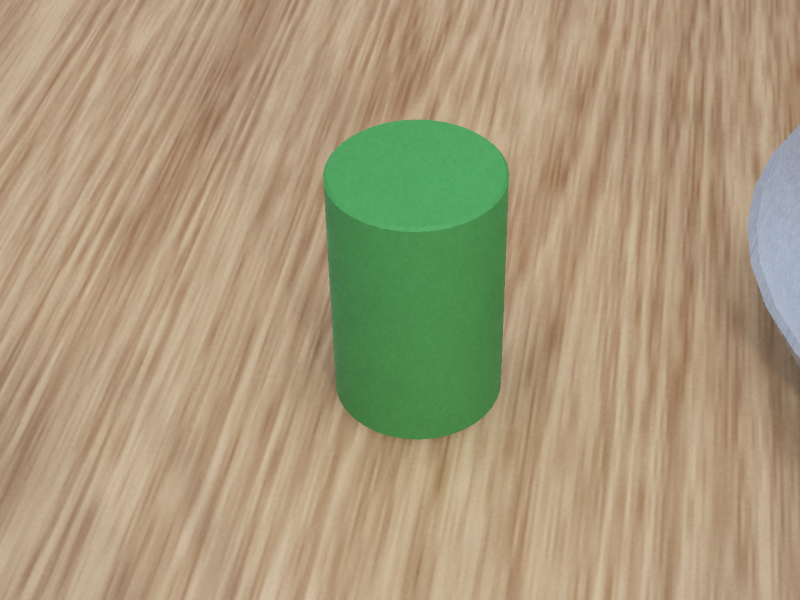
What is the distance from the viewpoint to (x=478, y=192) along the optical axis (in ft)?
1.460

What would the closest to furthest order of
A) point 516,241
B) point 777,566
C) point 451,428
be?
point 777,566 → point 451,428 → point 516,241

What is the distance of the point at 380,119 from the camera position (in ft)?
2.058

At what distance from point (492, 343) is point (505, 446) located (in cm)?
3.5

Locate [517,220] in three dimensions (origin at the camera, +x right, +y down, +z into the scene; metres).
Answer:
(0.045, -0.030, 0.576)

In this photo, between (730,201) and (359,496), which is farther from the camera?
(730,201)

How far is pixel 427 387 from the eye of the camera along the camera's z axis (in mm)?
474

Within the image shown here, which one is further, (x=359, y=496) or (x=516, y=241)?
(x=516, y=241)

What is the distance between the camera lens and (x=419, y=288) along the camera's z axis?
44.7 centimetres

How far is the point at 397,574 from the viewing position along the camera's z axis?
450mm

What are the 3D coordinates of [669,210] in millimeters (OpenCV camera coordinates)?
(103, -34, 579)

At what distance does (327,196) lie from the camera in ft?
1.469

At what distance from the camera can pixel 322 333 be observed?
530mm

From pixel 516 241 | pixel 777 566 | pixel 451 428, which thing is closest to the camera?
pixel 777 566

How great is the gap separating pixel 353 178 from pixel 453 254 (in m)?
0.038

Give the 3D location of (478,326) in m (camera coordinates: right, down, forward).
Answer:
(0.024, 0.008, 0.467)

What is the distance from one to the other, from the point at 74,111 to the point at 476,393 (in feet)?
0.803

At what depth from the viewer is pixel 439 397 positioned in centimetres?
47.8

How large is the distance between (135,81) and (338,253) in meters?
0.232

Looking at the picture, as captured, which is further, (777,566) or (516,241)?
(516,241)

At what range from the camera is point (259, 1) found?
0.700 m

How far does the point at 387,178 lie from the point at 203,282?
0.125m

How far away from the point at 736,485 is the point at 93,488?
20.2 centimetres
